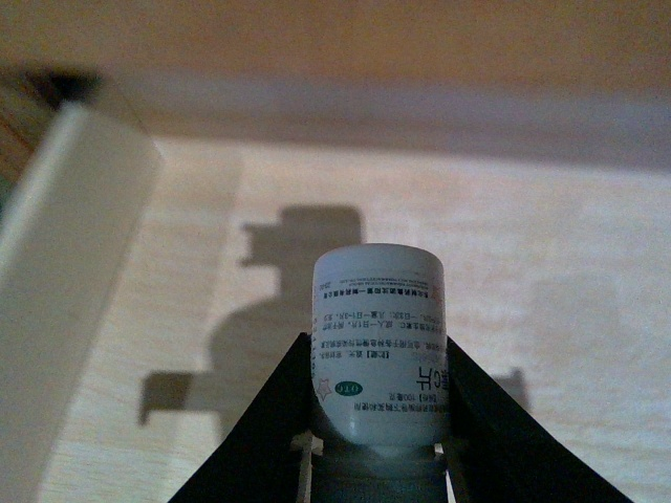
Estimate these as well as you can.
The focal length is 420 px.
depth from camera for the medicine bottle seen at (380,313)
(Unit: millimeters)
=> approximately 85 millimetres
depth from camera for the spot at pixel (390,199)
(Unit: millimeters)
=> approximately 225 millimetres
depth from camera for the spot at pixel (438,208)
(Unit: millimeters)
=> approximately 222 millimetres
depth from camera for the spot at pixel (324,314)
(Unit: millimeters)
=> approximately 90 millimetres
depth from camera for the spot at pixel (439,335)
(Unit: millimeters)
=> approximately 89 millimetres
